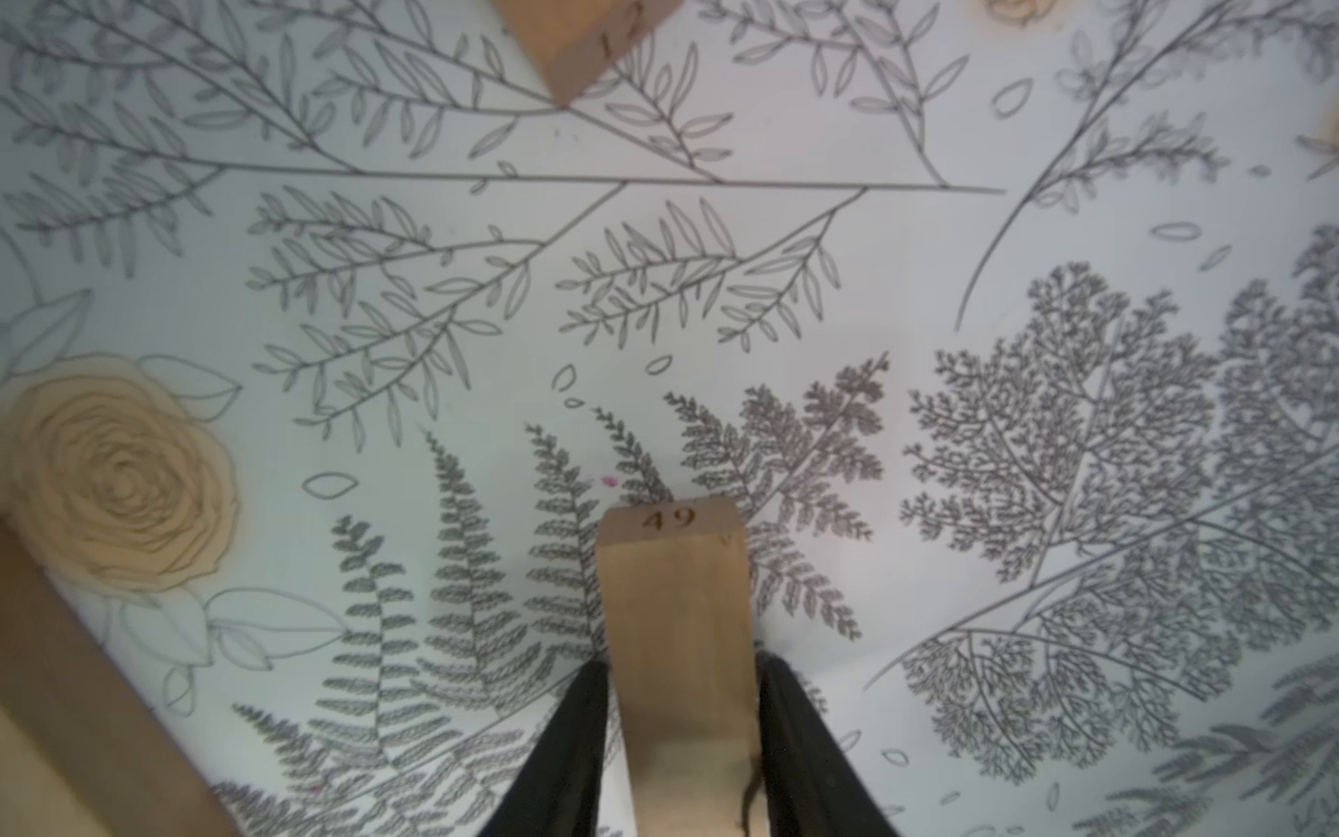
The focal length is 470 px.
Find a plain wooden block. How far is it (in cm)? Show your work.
Position in the image: (671, 550)
Endpoints: (612, 675), (753, 664)
Size in the image = √((753 − 612)² + (675 − 664)²) = 141 px
Physical size ≈ 2.7 cm
Depth = focal length × physical size / size in the image = 470 × 2.7 / 141 = 9.0 cm
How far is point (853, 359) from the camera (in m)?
0.085
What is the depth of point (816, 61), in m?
0.074
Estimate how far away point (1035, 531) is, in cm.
9.4
